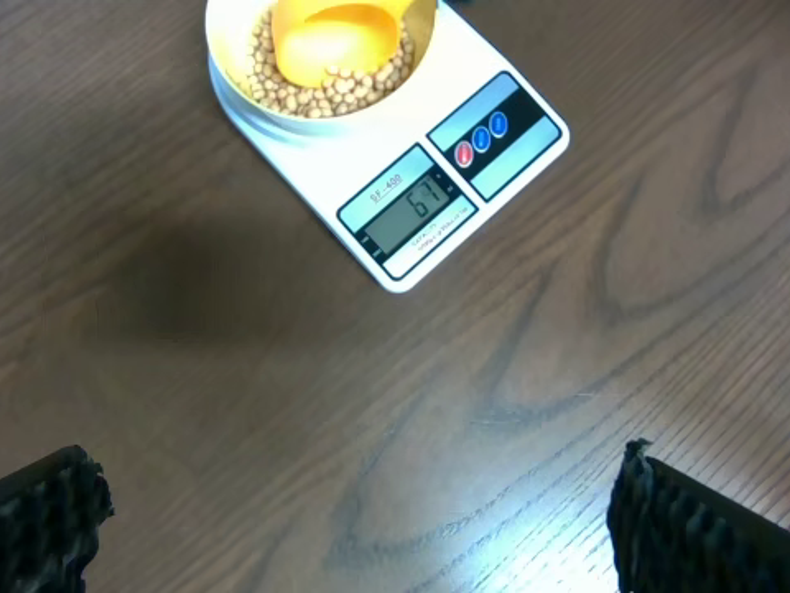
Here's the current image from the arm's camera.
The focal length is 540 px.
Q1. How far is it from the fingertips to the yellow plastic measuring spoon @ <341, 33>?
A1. Looks like 28.1 centimeters.

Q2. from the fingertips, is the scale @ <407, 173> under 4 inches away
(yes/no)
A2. no

